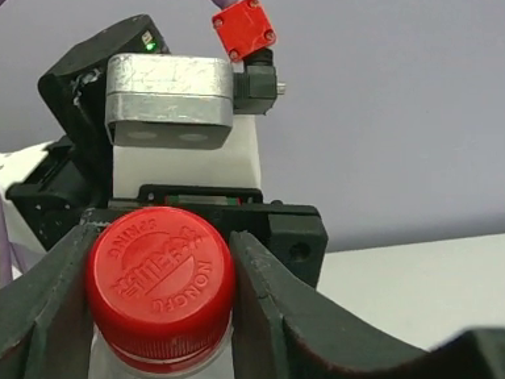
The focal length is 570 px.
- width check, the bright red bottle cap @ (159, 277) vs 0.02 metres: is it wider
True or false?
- True
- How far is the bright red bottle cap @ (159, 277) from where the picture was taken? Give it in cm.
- 11.8 centimetres
